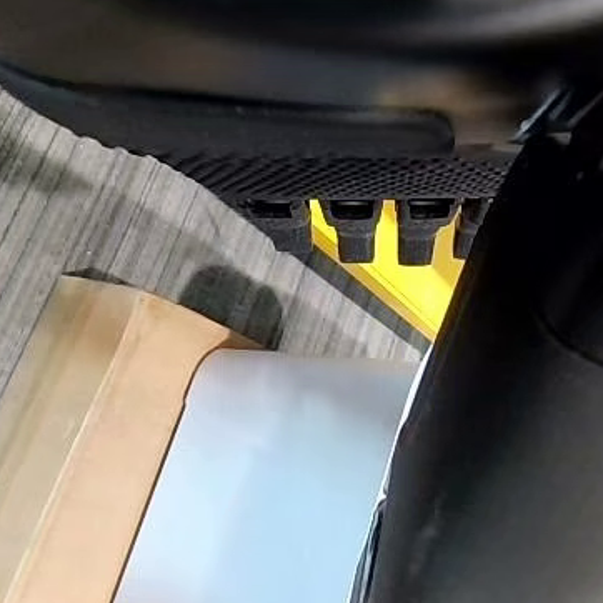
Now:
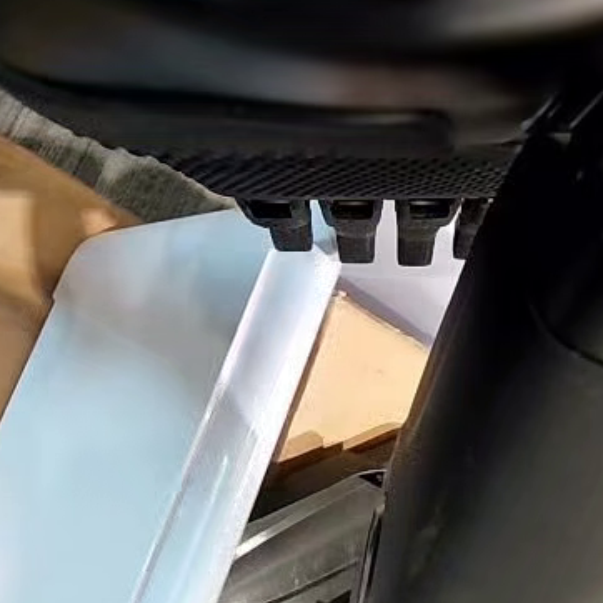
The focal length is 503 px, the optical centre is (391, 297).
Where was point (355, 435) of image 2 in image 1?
hidden
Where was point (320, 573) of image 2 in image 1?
hidden
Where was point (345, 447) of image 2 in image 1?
hidden
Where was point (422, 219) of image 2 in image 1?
on the gripper
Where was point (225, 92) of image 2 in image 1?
on the gripper
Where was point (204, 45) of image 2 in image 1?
on the gripper
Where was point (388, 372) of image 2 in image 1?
hidden
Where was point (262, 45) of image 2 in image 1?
on the gripper
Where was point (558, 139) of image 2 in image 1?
on the gripper
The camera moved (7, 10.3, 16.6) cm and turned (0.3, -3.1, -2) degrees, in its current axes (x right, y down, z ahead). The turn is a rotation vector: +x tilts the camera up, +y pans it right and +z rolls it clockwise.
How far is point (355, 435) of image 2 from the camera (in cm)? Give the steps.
Same point in image 1: hidden, so can't triangulate
Depth ≈ 40.7 cm
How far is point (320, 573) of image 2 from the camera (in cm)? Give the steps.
Same point in image 1: hidden, so can't triangulate
Depth ≈ 35.0 cm
